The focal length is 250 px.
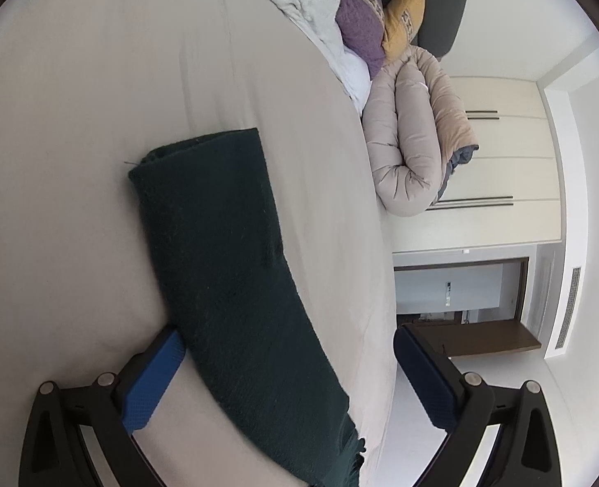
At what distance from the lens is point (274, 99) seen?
0.768ft

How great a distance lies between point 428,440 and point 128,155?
2.039 metres

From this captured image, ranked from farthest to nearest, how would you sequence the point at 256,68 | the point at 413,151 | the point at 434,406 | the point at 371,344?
the point at 413,151 > the point at 371,344 > the point at 256,68 > the point at 434,406

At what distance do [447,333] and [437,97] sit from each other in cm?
228.8

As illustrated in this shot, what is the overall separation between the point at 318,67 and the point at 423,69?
682mm

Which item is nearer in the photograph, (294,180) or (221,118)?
(221,118)

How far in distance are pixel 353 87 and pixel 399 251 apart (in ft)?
6.167

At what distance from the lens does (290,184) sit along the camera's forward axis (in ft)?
0.815

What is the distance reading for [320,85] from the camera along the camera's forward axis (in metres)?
0.393

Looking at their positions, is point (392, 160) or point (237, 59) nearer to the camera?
point (237, 59)

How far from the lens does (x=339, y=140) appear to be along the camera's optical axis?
45.3 centimetres

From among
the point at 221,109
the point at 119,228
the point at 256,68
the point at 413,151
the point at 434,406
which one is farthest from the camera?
the point at 413,151

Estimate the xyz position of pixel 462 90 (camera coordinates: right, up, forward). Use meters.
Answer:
(1.612, 1.502, 1.748)

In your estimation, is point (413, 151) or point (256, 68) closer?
point (256, 68)

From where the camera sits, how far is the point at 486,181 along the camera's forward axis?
1.840 meters

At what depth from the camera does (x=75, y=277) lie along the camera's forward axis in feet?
0.227

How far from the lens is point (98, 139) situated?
8.0cm

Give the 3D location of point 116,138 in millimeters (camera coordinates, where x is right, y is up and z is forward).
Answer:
(-87, 51, 89)

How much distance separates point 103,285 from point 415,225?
7.936 ft

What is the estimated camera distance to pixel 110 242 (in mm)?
87

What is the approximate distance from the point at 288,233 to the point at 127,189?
0.156 m

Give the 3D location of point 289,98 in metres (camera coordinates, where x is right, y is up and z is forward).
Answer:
(-0.011, 0.173, 0.266)

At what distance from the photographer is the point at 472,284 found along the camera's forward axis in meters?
2.878
